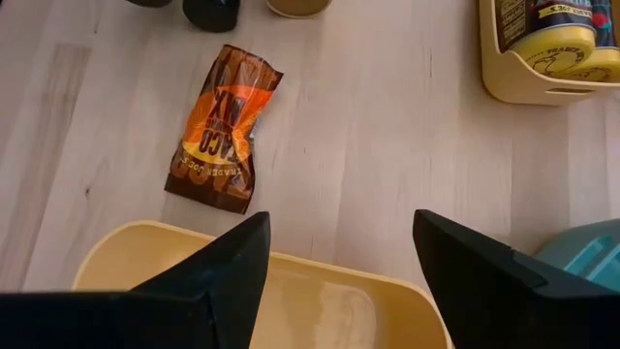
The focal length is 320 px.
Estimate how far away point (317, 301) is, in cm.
24.3
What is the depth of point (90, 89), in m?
0.272
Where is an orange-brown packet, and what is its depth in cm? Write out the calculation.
Pixel: (211, 166)
Edges: (203, 203), (252, 54)
Span in pixels = sqrt((252 - 203)^2 + (203 - 54)^2) = 157 px
True span ≈ 12.0 cm
Depth = focal length * true span / span in pixels = 320 * 12.0 / 157 = 24.5 cm
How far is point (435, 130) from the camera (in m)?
0.270
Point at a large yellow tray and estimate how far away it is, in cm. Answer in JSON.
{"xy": [332, 306], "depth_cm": 24.2}
